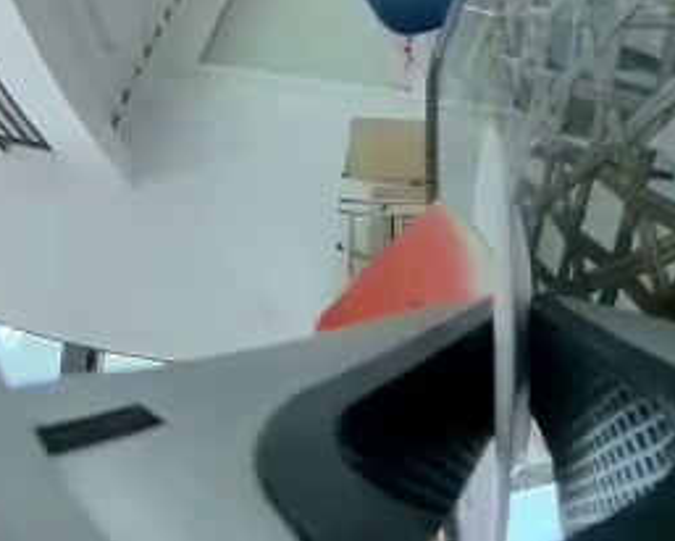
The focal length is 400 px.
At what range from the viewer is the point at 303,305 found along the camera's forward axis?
10.496 ft

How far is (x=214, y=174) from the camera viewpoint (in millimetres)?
3398

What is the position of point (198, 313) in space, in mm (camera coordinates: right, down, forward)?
(-994, 332, 3195)

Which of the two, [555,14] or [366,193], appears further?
[366,193]

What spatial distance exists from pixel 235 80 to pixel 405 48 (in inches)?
68.38

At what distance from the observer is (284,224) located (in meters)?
3.32

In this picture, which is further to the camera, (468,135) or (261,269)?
(261,269)

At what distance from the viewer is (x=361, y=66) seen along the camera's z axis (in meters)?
3.70

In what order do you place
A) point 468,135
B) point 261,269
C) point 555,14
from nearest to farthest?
point 555,14 → point 468,135 → point 261,269

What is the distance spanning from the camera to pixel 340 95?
3.60 meters

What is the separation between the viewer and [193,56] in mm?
3618

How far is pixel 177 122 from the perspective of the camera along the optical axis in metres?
3.48

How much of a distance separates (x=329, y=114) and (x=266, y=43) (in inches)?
41.76

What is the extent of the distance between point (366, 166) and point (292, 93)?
1.03m

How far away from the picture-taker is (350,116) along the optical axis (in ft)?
11.64

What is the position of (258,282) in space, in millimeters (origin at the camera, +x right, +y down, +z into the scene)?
(-572, 94, 3238)

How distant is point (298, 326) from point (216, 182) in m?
1.27

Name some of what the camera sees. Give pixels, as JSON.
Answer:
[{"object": "wedge", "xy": [411, 266]}]
